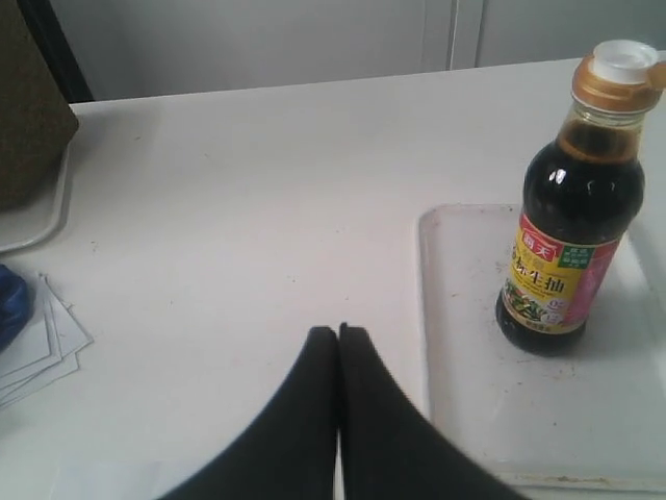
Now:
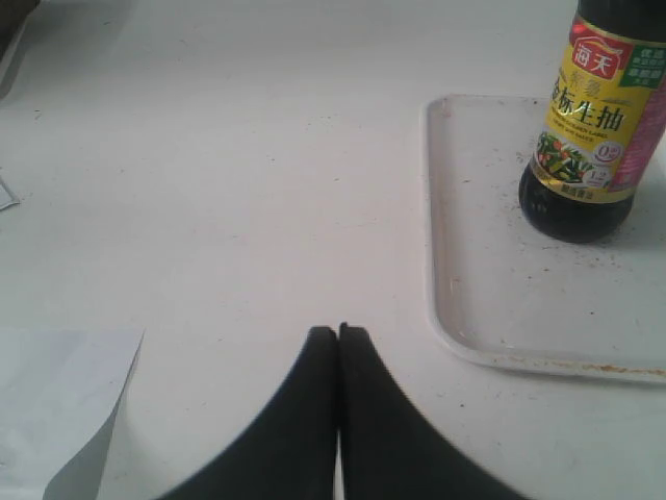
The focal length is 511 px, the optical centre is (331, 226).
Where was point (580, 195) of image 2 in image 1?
[540, 328]
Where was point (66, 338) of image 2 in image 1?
[149, 470]
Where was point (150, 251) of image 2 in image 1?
[203, 383]
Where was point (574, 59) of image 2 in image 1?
[524, 241]
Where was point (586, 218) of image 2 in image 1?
[548, 343]
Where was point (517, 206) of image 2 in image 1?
[496, 321]
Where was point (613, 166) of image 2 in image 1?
[562, 312]
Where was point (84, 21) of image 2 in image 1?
[119, 137]
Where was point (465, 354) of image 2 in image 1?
hidden
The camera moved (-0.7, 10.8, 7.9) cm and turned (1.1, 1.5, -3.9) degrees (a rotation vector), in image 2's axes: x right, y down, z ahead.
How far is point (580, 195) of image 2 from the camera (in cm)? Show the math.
Same point in image 1: (540, 328)
Lens distortion: small
Without the rotation = (540, 328) rotated by (-1.1, -1.5, 3.9) degrees = (518, 351)
Disparity in y = 351 − 195 = 156 px
Pixels from centre = 351 − 226 = 125 px
Depth = (focal length × move down − pixels from centre × move ahead) / disparity = (511 × 10.8 − 125 × 7.9) / 156 = (5518.8 − 987.5) / 156 = 4531.3 / 156 = 29.0 cm
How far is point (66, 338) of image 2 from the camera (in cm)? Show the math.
Same point in image 1: (149, 470)
Lens distortion: small
Without the rotation = (149, 470) rotated by (-1.1, -1.5, 3.9) degrees = (115, 471)
Disparity in y = 471 − 338 = 133 px
Pixels from centre = 471 − 226 = 245 px
Depth = (focal length × move down − pixels from centre × move ahead) / disparity = (511 × 10.8 − 245 × 7.9) / 133 = (5518.8 − 1935.5) / 133 = 3583.3 / 133 = 26.9 cm
